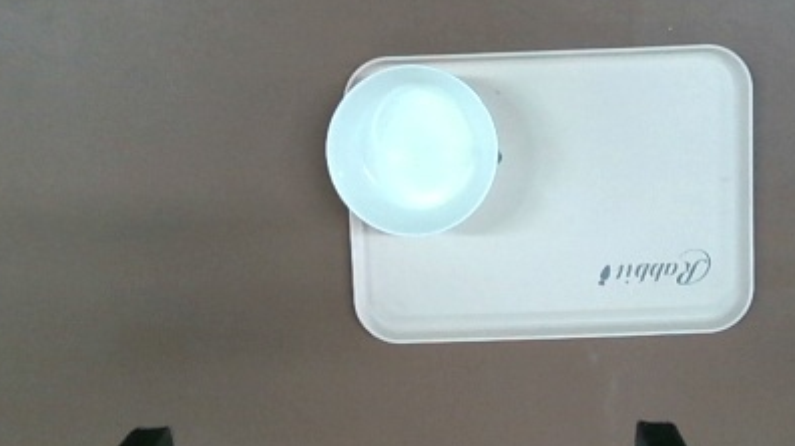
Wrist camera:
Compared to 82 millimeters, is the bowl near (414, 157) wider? Yes
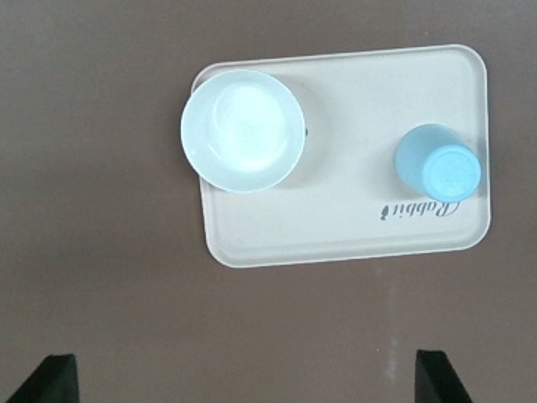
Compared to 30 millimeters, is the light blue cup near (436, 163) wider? Yes
